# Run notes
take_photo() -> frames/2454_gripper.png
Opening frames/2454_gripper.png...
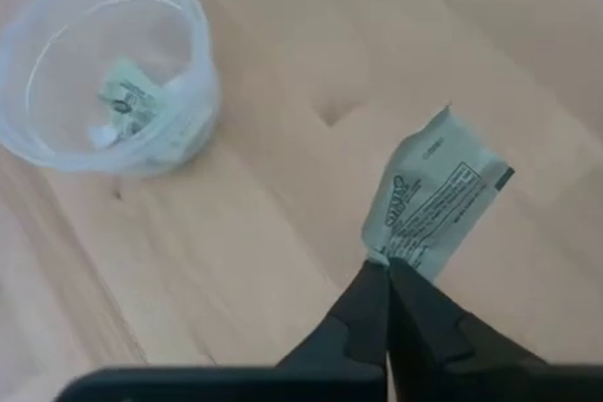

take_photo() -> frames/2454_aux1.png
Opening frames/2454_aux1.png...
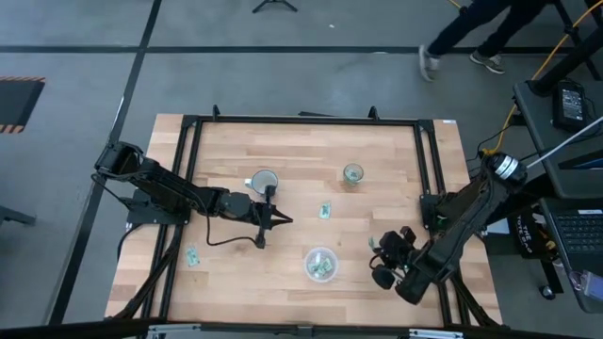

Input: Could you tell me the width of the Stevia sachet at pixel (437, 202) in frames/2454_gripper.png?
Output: 27 millimeters
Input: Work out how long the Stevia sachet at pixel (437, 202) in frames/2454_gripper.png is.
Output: 41 millimeters
